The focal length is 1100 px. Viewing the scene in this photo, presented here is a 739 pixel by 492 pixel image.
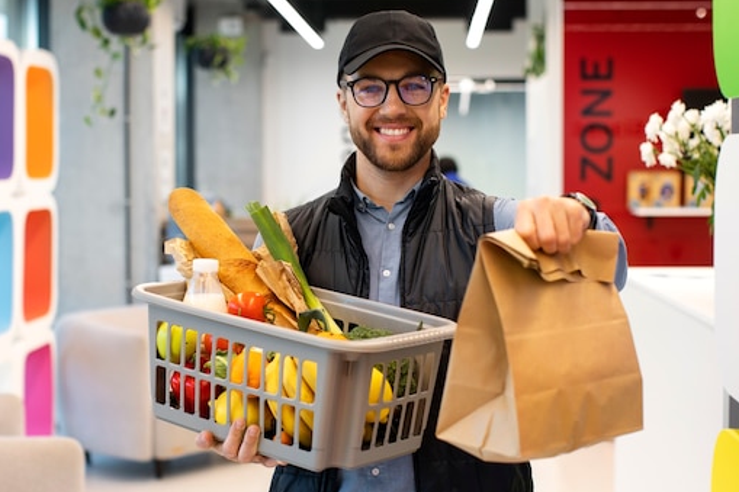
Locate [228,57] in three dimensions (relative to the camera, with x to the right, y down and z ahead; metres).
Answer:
(-1.40, -1.87, 10.90)

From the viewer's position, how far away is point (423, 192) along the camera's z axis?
6.36ft

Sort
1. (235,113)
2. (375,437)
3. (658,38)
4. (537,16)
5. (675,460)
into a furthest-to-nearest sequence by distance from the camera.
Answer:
(235,113)
(537,16)
(658,38)
(675,460)
(375,437)

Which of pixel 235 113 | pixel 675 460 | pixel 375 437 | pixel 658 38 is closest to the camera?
pixel 375 437

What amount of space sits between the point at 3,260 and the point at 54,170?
69 centimetres

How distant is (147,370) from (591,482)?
2.36 metres

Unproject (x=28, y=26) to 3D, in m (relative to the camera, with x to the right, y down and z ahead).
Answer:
(-2.41, -1.55, 7.74)

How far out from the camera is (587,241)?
4.71 feet

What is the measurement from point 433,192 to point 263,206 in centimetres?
33

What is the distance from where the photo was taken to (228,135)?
519 inches

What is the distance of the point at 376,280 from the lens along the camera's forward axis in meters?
1.94

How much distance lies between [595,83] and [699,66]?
0.73 metres

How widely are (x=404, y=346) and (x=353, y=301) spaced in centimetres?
31

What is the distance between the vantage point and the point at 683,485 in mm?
3215

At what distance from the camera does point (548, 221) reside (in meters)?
1.37

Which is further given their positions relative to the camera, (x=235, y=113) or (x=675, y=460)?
(x=235, y=113)

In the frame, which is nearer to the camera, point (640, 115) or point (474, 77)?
point (640, 115)

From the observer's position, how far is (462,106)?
579 inches

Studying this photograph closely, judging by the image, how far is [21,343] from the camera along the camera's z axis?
4791mm

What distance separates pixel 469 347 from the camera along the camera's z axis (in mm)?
1361

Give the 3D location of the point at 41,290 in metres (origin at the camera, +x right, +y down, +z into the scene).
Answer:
(-1.54, 0.21, 5.15)

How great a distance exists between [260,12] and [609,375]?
40.4 feet

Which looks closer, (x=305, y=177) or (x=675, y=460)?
(x=675, y=460)
